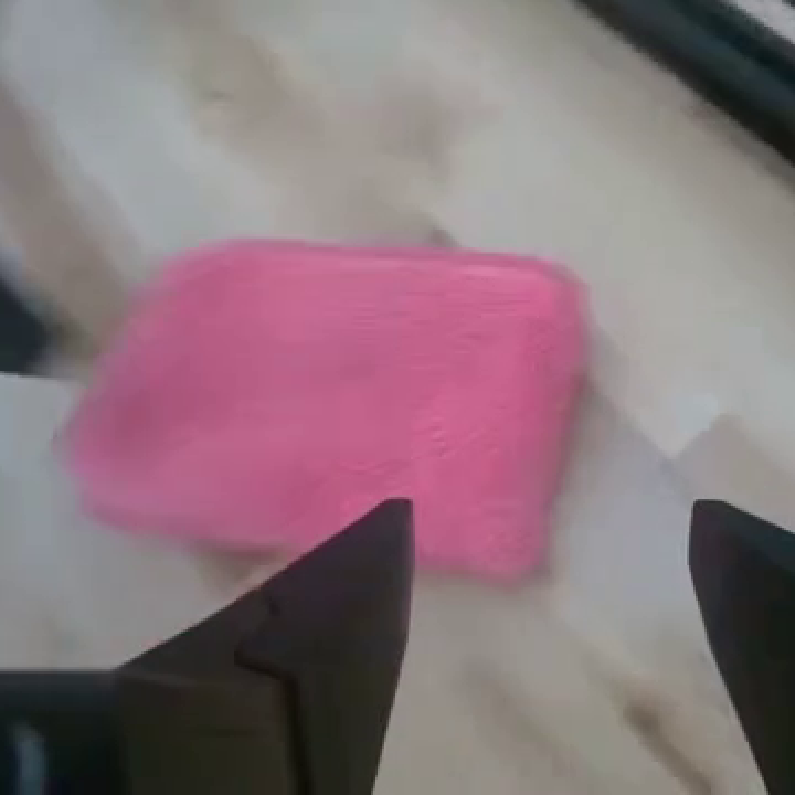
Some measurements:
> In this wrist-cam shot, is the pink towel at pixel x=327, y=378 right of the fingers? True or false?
false
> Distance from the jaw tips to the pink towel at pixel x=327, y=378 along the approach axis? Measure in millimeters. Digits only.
102
